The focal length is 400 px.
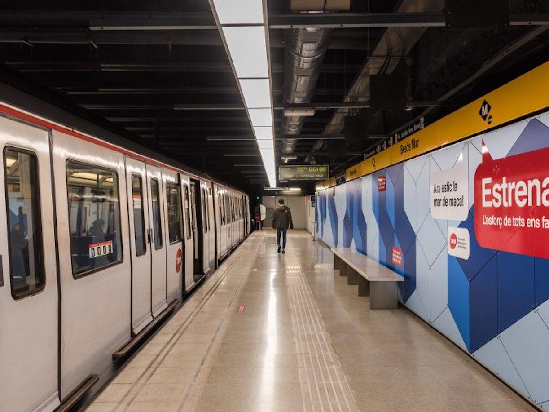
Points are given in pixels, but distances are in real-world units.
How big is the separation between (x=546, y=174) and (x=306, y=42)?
212cm

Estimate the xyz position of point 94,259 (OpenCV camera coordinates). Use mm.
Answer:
(-1415, 416, 3189)

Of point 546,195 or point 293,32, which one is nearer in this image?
point 546,195

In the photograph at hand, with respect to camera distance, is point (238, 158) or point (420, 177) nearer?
point (420, 177)

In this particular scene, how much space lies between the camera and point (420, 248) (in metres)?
4.88

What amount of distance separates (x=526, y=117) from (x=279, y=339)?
9.92 feet

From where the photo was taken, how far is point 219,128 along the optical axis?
924cm

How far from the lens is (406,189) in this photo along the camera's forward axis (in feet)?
17.6

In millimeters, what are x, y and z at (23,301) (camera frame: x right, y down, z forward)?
(-1370, 520, 2233)

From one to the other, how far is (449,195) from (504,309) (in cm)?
133

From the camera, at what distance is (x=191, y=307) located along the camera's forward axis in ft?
18.0

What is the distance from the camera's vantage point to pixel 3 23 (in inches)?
156

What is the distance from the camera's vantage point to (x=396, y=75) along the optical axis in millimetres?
4100

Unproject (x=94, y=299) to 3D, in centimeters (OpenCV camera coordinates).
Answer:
(-139, 73, 315)

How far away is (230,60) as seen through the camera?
10.5 ft

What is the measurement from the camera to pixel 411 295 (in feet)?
16.9

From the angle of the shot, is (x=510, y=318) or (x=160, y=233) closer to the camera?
(x=510, y=318)

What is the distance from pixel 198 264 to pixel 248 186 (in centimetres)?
2118

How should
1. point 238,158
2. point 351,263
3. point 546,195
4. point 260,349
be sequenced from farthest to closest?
1. point 238,158
2. point 351,263
3. point 260,349
4. point 546,195

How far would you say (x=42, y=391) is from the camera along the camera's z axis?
2425 mm

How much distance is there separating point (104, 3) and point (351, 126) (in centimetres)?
348

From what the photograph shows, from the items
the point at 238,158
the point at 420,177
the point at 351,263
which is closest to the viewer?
the point at 420,177

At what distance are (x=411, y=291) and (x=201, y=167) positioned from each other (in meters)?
11.7
